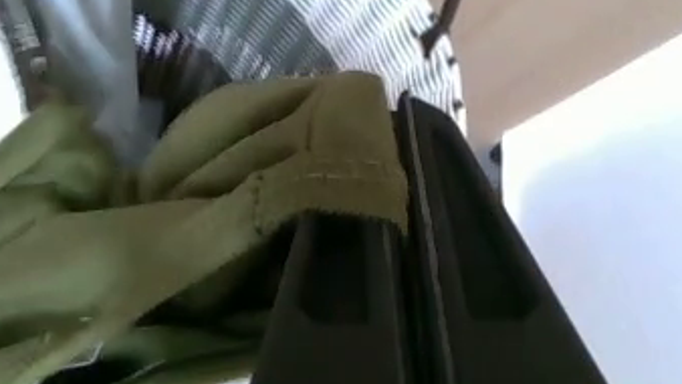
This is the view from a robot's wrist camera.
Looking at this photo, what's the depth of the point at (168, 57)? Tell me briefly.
Seen from the camera, the point at (168, 57) lies at a depth of 80.0 centimetres.
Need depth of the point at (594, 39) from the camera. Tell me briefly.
Looking through the camera, the point at (594, 39) is about 89.8 centimetres away.
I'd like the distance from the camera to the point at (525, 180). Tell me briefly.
Along the camera's viewing axis, the point at (525, 180) is 105.9 centimetres out.
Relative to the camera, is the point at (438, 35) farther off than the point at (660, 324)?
No
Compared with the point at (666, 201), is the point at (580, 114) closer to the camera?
No
